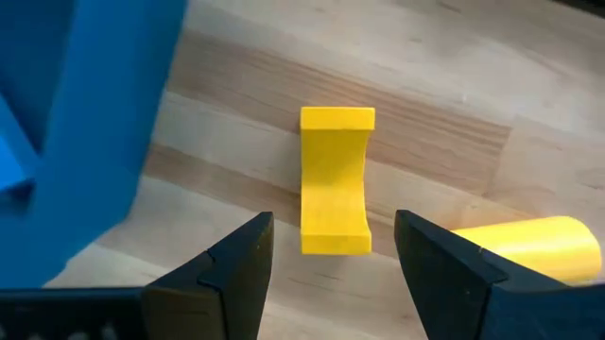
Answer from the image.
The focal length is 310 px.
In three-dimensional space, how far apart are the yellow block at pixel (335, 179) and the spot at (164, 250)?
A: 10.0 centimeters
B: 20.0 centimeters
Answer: A
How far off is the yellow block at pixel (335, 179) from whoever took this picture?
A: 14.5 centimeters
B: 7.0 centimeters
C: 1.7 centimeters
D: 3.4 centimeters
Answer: A
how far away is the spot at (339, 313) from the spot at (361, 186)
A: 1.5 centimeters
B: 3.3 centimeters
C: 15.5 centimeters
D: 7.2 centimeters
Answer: D
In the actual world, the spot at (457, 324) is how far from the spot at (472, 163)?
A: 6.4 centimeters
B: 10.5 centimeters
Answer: B
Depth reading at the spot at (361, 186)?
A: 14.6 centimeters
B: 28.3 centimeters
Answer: A
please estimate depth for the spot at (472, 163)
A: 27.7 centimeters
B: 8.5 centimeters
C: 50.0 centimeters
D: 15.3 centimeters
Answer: D
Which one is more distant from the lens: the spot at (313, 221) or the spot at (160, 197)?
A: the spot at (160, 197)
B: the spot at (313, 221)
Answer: A
